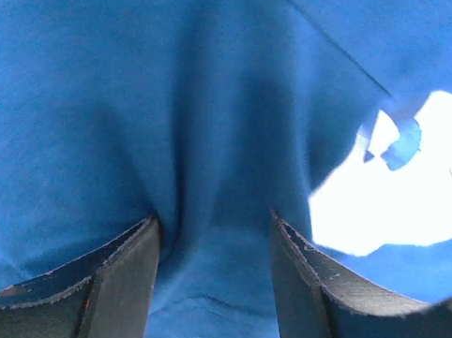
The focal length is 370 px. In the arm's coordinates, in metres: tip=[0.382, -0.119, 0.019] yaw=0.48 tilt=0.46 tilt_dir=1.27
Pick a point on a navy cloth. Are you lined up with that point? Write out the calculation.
Navy cloth: pixel (111, 91)
Going straight down, the gripper lands at: (209, 217)
Error right in the picture ≈ -0.030 m
Error up in the picture ≈ 0.056 m
Picture right, in the arm's axes = (cos(yaw), sin(yaw)) = (cos(0.48), sin(0.48)) = (0.887, 0.462)
Picture up, in the arm's axes = (-sin(yaw), cos(yaw)) = (-0.462, 0.887)
Move = error right × picture right + error up × picture up = -0.030 × (0.887, 0.462) + 0.056 × (-0.462, 0.887) = (-0.052, 0.036) m
Target = tip + move = (0.382, -0.119) + (-0.052, 0.036) = (0.330, -0.083) m
Length of the move = √((-0.052)² + 0.036²) = 0.063 m
Lined up (within 0.02 m)? 0.063 ≥ 0.02, so no
